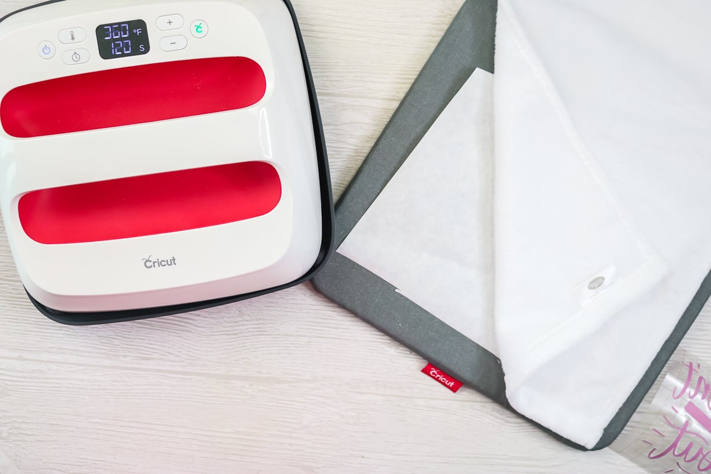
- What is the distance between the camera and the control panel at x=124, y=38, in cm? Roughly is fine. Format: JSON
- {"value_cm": 53}
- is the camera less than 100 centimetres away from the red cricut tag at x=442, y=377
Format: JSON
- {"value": true}
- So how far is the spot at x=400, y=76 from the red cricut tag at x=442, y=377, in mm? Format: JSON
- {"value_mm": 261}
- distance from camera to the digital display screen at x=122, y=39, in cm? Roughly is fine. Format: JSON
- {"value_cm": 53}
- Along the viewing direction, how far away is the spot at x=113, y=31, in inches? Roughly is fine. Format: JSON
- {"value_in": 21}
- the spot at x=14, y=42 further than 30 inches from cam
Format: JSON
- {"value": false}
